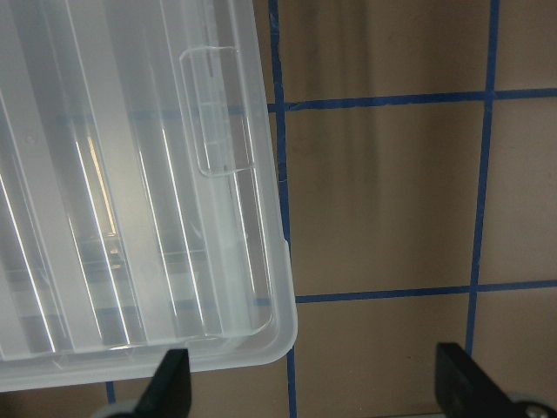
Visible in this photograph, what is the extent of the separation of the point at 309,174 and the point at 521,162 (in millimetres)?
253

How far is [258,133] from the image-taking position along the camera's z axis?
0.293m

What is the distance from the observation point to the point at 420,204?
19.17 inches

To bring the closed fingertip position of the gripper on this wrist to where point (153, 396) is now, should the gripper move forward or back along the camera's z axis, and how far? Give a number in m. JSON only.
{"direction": "back", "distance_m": 0.046}

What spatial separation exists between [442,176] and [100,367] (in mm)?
411

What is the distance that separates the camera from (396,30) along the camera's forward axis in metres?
0.436

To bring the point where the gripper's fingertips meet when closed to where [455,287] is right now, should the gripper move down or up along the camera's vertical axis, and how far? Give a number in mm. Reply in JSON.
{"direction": "down", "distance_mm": 45}

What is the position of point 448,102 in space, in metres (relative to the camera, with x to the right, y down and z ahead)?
(0.187, -0.118, 0.457)

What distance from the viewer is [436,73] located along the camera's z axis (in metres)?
0.448

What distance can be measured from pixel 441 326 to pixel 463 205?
166mm

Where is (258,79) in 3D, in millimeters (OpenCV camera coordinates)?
(-18, -89, 281)

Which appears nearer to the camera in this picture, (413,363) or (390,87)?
(390,87)

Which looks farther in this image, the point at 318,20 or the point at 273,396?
the point at 273,396

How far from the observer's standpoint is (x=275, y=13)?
1.404ft

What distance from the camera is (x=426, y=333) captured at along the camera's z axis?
0.533m

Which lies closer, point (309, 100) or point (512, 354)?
point (309, 100)

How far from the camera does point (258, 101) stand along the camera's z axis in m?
0.285

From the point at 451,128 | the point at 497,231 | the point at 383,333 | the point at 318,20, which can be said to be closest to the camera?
the point at 318,20

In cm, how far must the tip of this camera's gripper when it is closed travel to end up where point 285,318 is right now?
17.5

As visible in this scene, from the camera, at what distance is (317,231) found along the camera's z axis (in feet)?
1.614

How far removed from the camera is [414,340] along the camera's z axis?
53.6 centimetres

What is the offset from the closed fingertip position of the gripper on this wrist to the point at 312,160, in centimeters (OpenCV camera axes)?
(2.3, -11.3, 31.0)

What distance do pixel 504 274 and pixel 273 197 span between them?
36.8cm

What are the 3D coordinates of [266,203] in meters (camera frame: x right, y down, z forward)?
(-0.013, -0.002, 0.310)

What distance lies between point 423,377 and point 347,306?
0.154 meters

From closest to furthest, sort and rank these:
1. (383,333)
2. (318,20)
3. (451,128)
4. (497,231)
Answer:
(318,20), (451,128), (497,231), (383,333)

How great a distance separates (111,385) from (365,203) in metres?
0.417
